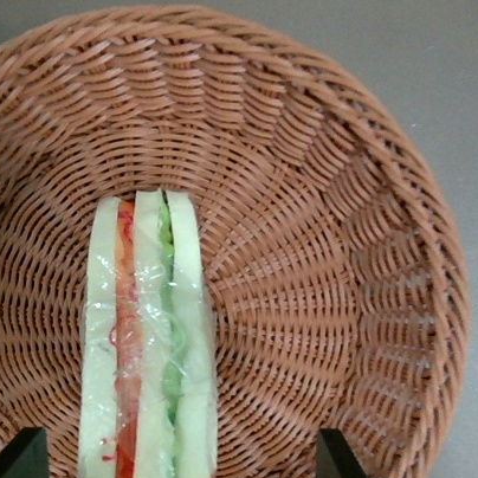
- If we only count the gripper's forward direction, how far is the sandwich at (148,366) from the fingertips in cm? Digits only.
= 1
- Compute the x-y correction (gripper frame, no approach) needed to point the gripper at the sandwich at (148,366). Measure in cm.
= left 1 and up 2
